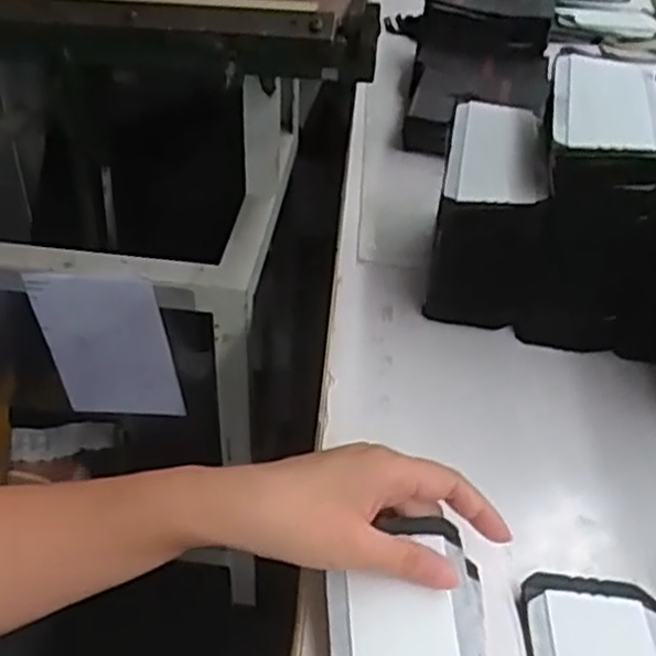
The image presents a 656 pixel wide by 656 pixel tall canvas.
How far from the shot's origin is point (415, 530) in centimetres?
41.6

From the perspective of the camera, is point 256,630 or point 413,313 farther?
point 256,630

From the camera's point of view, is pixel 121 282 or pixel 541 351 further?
pixel 121 282

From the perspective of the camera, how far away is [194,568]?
1149 mm

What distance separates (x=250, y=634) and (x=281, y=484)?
0.89 m

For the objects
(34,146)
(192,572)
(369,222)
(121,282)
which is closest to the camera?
(369,222)

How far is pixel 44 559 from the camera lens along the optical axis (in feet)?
1.22

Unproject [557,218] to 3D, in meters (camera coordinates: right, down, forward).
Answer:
(0.155, -0.074, 0.542)

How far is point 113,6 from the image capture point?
729 mm

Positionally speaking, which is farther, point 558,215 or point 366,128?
point 366,128

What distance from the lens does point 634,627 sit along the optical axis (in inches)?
16.58

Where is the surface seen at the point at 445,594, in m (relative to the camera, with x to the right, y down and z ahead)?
(0.059, 0.134, 0.398)

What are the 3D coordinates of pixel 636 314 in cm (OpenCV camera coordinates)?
(21.9, -0.9, 57.1)

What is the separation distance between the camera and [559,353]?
60.1 cm

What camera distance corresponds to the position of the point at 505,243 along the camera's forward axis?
557 mm

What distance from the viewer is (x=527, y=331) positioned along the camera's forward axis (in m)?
0.60

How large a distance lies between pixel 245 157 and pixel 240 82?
0.16m

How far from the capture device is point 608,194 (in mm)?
526

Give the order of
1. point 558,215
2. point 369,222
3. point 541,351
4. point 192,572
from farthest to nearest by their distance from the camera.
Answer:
point 192,572, point 369,222, point 541,351, point 558,215

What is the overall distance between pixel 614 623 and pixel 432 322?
10.13 inches

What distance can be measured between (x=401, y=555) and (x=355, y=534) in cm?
2.7

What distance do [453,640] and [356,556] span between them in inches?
2.49

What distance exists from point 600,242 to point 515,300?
7.3 centimetres
